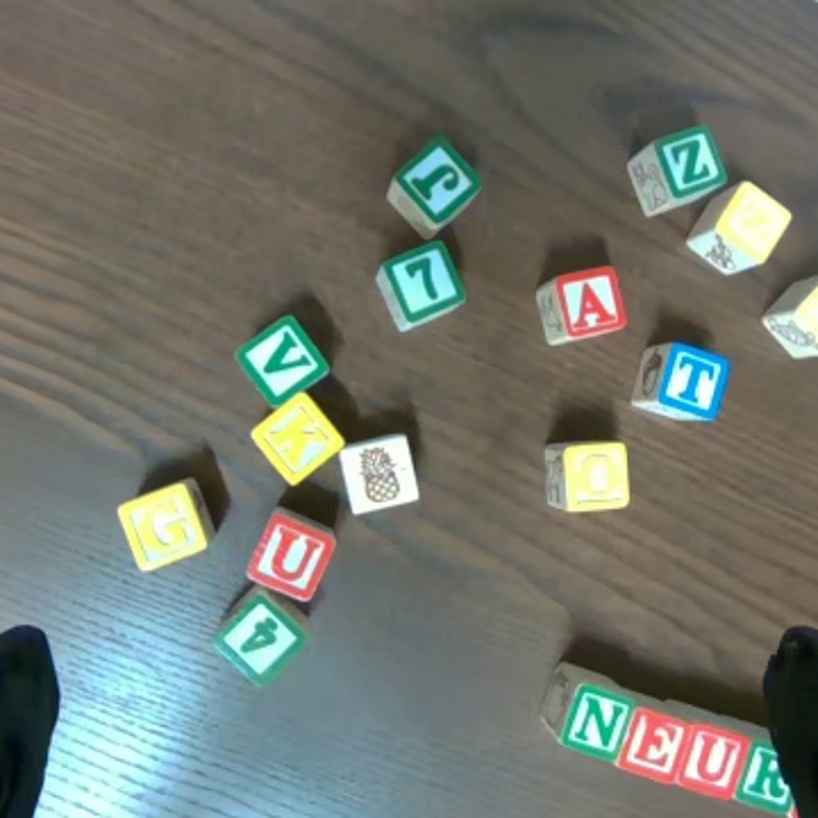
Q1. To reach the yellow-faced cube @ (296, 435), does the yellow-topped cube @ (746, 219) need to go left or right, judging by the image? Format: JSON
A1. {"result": "left"}

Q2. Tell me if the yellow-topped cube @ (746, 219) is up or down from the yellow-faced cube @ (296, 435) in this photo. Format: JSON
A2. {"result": "up"}

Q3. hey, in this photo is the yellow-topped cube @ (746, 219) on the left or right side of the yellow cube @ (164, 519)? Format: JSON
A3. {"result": "right"}

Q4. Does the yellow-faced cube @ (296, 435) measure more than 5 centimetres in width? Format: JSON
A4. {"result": false}

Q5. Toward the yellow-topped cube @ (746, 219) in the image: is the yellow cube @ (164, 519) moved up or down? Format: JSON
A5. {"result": "up"}

